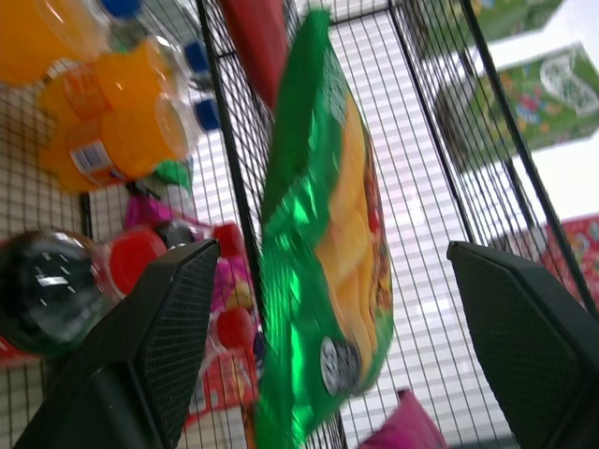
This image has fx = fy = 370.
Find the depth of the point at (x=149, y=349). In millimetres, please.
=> 61 mm
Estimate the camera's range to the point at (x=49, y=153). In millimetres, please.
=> 311 mm
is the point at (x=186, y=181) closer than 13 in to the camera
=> Nope
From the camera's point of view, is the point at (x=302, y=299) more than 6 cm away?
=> Yep
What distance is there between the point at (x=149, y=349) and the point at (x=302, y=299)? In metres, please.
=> 0.048 m
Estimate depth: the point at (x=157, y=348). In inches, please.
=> 2.5 in
